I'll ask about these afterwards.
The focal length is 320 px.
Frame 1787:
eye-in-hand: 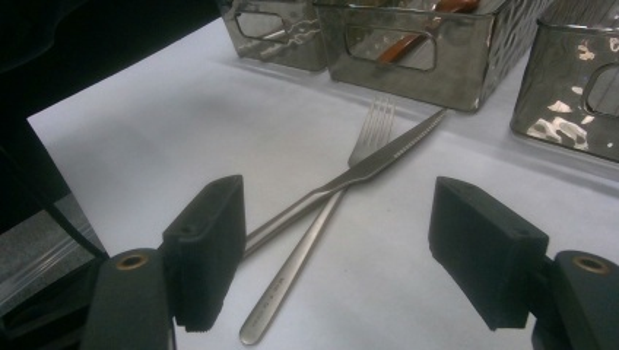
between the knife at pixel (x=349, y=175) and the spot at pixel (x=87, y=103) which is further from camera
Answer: spot at pixel (x=87, y=103)
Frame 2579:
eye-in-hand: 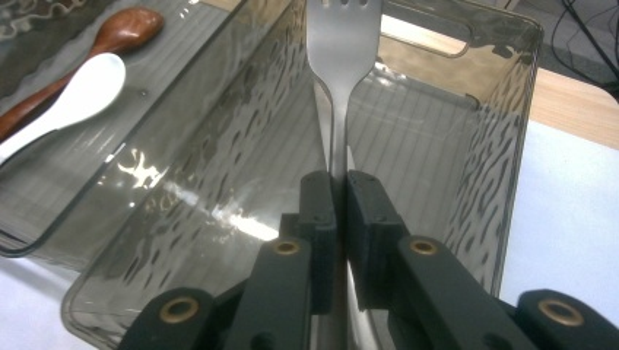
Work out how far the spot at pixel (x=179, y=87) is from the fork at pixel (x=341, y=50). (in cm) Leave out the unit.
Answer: 11.6
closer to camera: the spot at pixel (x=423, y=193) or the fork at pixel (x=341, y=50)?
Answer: fork at pixel (x=341, y=50)
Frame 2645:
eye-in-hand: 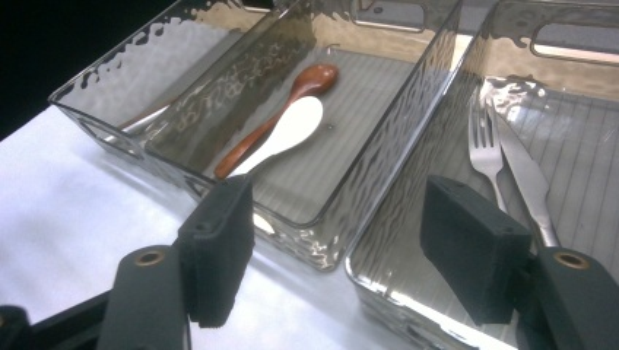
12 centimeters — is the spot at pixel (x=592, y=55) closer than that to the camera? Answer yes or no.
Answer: No
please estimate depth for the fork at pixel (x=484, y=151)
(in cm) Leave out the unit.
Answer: 25.6
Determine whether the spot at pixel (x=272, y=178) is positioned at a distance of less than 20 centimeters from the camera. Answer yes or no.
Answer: No
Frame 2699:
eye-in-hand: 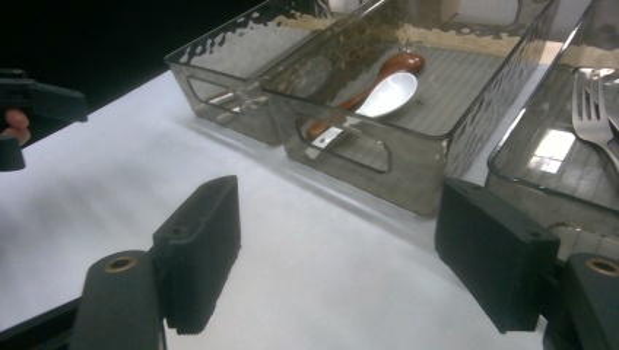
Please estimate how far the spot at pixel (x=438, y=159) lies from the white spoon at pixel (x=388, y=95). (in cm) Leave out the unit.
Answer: 14.5
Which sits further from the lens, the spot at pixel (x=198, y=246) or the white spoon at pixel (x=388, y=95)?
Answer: white spoon at pixel (x=388, y=95)
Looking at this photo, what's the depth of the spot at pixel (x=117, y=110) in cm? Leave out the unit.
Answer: 45.5
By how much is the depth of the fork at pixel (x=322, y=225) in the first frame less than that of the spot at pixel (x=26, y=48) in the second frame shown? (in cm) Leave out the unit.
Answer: 3.6
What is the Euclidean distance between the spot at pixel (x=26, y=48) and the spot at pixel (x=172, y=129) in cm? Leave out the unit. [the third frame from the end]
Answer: 16.3
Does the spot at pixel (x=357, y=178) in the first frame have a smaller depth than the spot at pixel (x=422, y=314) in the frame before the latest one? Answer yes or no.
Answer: No
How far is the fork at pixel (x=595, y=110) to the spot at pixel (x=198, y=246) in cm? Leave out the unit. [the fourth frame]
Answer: 33.6
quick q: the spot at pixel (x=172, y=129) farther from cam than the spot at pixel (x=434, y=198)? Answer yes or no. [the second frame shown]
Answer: No
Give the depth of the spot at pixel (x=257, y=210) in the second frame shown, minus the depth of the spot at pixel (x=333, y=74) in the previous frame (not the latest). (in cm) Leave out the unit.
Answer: -12.8
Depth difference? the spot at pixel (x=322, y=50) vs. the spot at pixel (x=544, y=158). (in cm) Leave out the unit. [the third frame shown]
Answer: 14.6
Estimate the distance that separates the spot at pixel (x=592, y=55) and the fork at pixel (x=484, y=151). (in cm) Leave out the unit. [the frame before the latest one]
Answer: 11.1
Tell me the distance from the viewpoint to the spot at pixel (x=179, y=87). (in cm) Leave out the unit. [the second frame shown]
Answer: 17.0
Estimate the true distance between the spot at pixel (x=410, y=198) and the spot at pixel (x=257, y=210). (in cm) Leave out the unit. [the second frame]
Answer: 10.9
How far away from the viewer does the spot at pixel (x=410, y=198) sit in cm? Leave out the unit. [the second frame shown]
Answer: 22.7
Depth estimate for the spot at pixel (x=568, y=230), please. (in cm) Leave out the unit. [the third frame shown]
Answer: 21.2
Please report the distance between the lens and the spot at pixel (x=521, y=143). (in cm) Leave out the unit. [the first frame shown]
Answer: 21.7
